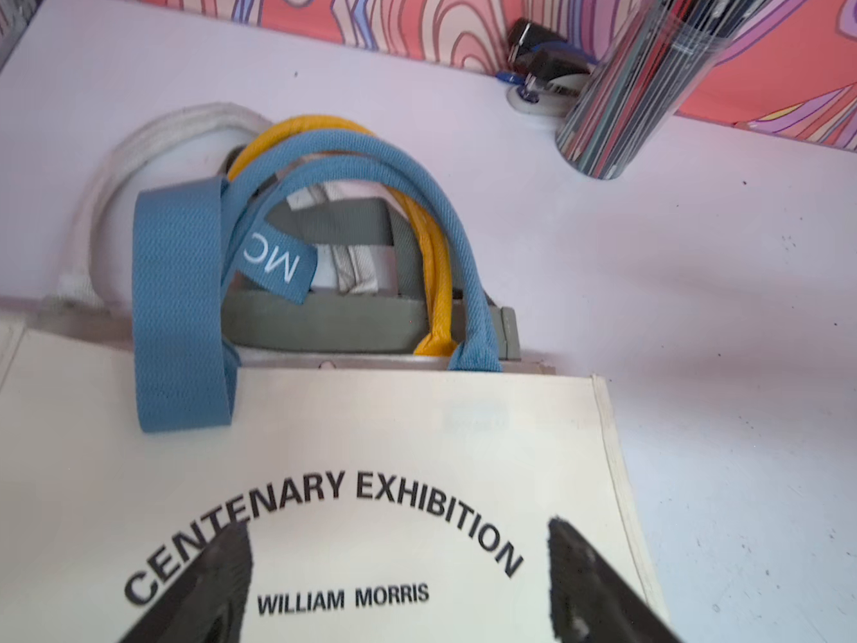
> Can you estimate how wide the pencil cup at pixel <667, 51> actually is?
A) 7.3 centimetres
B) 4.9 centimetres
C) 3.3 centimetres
A
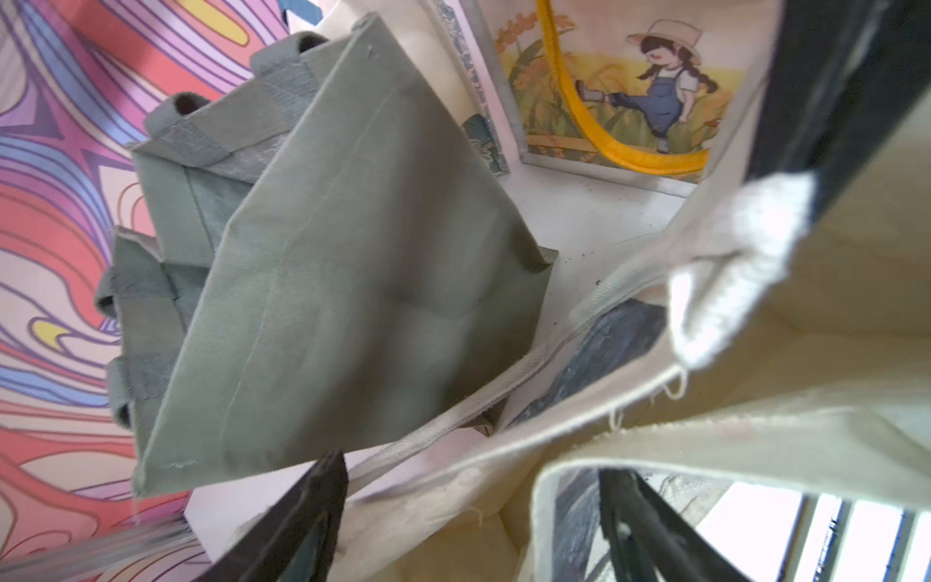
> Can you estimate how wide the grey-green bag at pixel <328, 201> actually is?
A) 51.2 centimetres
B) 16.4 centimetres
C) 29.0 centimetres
C
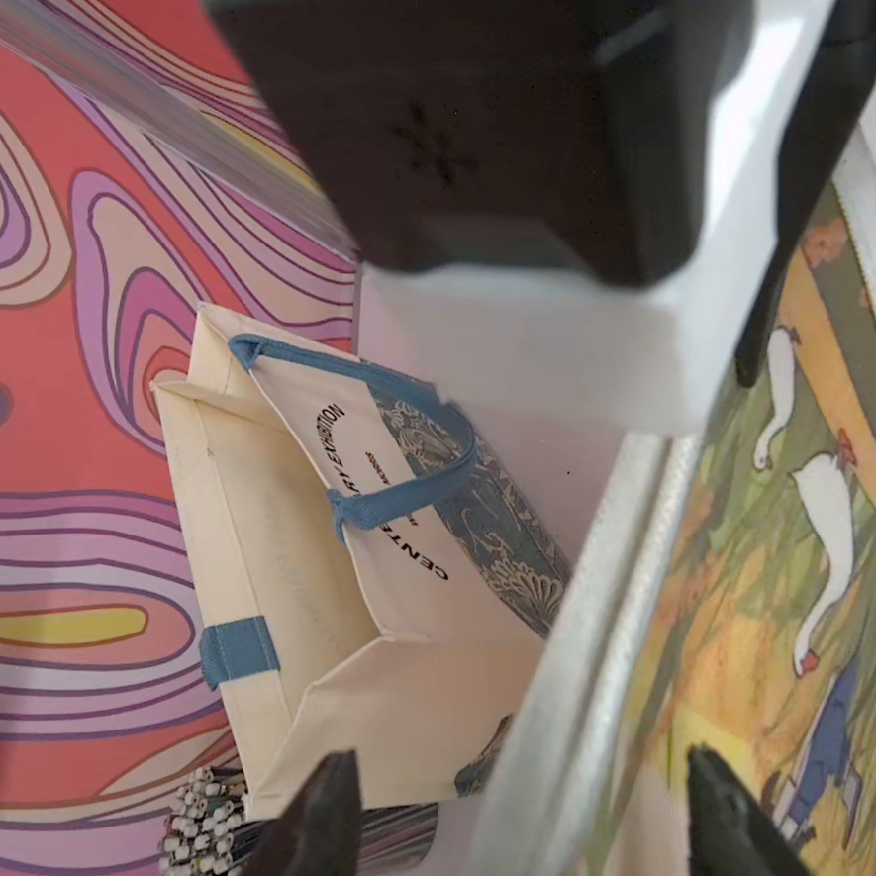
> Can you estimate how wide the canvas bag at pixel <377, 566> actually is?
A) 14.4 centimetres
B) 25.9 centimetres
B
